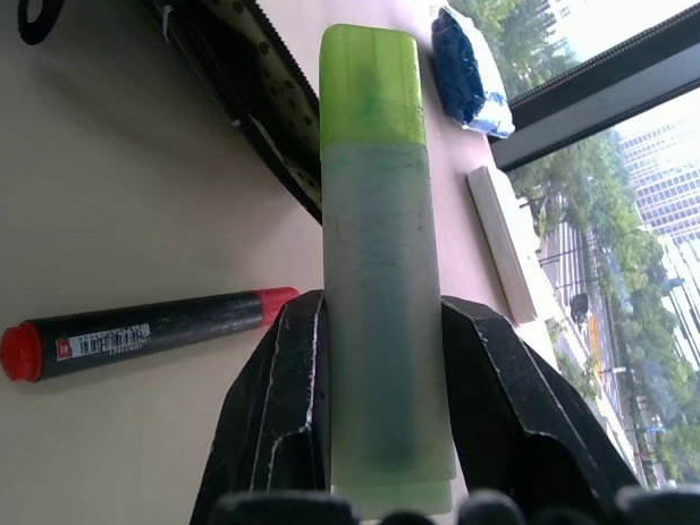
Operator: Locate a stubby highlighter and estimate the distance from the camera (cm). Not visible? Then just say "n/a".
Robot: (379, 260), 8.8 cm
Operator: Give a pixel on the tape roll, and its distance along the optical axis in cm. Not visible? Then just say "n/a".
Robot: n/a
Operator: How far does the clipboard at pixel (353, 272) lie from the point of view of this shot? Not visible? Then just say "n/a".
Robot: n/a
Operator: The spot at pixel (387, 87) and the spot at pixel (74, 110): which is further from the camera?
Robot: The spot at pixel (74, 110) lies farther out.
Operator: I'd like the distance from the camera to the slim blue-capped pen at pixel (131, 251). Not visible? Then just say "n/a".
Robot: n/a
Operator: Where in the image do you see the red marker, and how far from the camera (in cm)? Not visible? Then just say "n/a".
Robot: (143, 328), 13.7 cm
